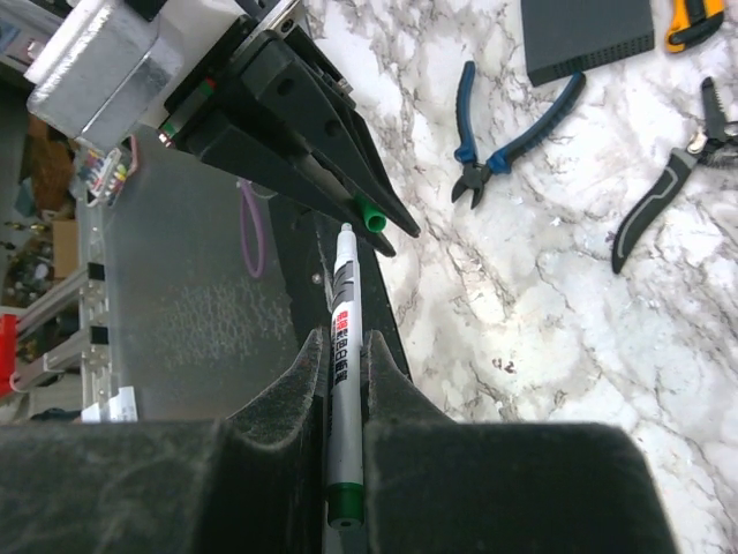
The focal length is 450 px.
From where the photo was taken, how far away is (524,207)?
0.409 metres

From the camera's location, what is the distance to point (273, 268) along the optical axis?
1.838ft

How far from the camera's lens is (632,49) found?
0.372 metres

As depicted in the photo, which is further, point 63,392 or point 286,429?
point 63,392

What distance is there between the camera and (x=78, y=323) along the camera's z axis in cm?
80.5

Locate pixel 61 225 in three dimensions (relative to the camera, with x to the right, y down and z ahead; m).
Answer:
(-1.335, -0.235, 1.920)

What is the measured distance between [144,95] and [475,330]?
1.110ft

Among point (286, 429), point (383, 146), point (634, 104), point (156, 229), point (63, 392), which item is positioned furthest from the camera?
point (63, 392)

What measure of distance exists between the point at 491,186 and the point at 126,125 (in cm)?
35.0

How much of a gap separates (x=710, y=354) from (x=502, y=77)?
0.304 meters

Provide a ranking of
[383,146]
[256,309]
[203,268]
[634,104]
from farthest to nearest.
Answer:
[203,268]
[256,309]
[383,146]
[634,104]

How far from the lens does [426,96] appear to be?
488 millimetres

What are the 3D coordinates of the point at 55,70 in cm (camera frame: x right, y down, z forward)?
(-8.7, -5.7, 12.2)

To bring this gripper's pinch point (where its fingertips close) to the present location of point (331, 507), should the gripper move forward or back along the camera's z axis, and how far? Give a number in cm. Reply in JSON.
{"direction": "back", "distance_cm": 5.5}

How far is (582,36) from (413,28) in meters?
0.204

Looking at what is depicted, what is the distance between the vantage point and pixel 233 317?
585 mm

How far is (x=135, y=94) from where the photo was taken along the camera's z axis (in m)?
0.132

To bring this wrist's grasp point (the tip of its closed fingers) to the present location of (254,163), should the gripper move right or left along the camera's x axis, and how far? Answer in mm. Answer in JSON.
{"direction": "left", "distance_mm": 46}

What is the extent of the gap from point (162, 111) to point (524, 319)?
31.8 centimetres

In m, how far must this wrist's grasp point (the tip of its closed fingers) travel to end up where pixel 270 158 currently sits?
0.097

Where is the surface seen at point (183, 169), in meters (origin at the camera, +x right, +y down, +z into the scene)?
(-0.295, -0.174, 0.703)

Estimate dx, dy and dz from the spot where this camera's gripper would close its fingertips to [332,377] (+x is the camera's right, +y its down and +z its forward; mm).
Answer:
(-5, 6, -29)

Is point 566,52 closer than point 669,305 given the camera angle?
No

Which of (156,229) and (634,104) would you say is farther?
(156,229)

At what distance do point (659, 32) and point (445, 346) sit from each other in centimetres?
32.2

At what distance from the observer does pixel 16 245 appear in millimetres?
1970

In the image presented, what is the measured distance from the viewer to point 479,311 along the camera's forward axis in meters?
0.414
